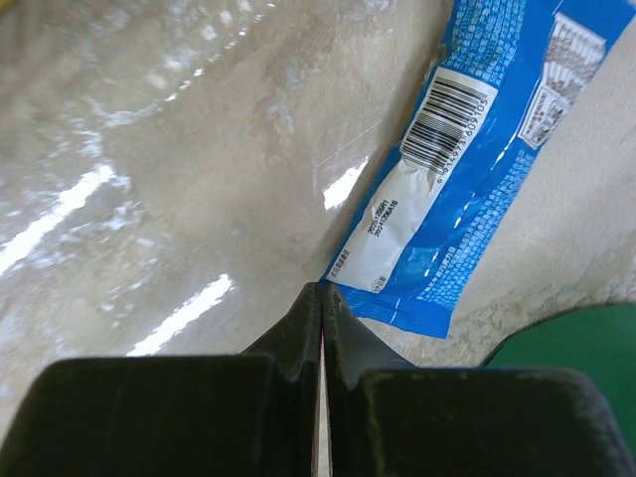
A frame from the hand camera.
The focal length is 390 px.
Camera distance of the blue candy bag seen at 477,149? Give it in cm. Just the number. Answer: 13.6
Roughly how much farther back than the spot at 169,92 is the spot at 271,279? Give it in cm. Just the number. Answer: 3.0
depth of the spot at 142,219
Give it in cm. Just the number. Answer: 14.6
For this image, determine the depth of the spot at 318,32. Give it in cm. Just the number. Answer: 13.3
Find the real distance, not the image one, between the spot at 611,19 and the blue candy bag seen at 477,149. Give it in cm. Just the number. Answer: 6.0
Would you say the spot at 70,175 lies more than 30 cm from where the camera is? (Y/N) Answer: N
